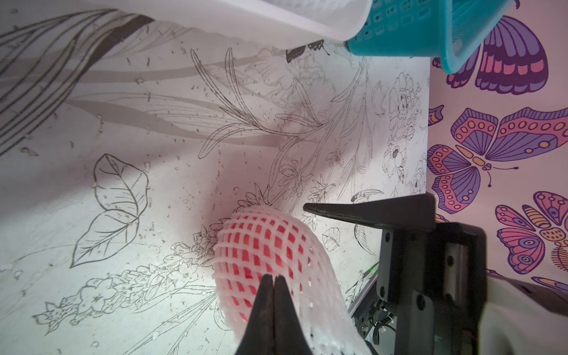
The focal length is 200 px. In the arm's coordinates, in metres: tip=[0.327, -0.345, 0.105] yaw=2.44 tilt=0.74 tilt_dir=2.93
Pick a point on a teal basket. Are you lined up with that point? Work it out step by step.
Teal basket: pixel (442, 28)
Where the gripper would land, going straight down: (206, 225)
Gap right in the picture ≈ 0.145 m
Gap up in the picture ≈ 0.142 m
Picture right, in the arm's axes = (cos(yaw), sin(yaw)) = (cos(2.44), sin(2.44)) = (-0.764, 0.645)
Picture up, in the arm's axes = (-sin(yaw), cos(yaw)) = (-0.645, -0.764)
Move = gap right × picture right + gap up × picture up = 0.145 × (-0.764, 0.645) + 0.142 × (-0.645, -0.764) = (-0.202, -0.015) m
Target = tip + move = (0.327, -0.345) + (-0.202, -0.015) = (0.125, -0.360) m
Length of the move = √((-0.202)² + (-0.015)²) = 0.203 m
Lined up (within 0.02 m)? 0.203 ≥ 0.02, so no
